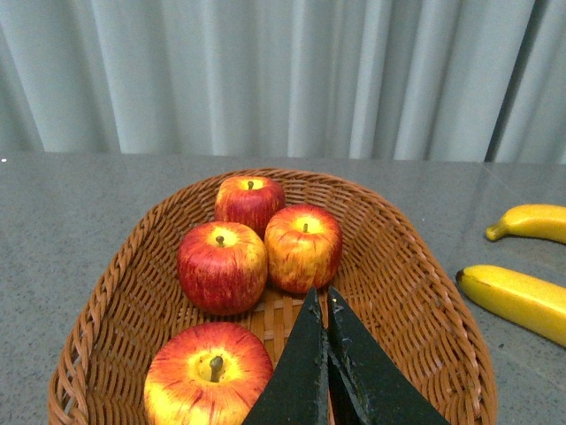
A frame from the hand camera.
Q: Say the depth of the surface at (374, 81). Roughly is fine. Answer in a sentence.
A: In camera coordinates, the surface at (374, 81) has a depth of 559 millimeters.
Q: I need to know which of the surface at (420, 268) and the surface at (266, 137) is farther from the camera. Answer in a sentence.
A: Measured from the camera, the farther of the surface at (420, 268) and the surface at (266, 137) is the surface at (266, 137).
Q: Give the depth of the surface at (26, 266) relative to the camera. Roughly is fine. Answer in a sentence.
A: In camera coordinates, the surface at (26, 266) has a depth of 357 millimeters.
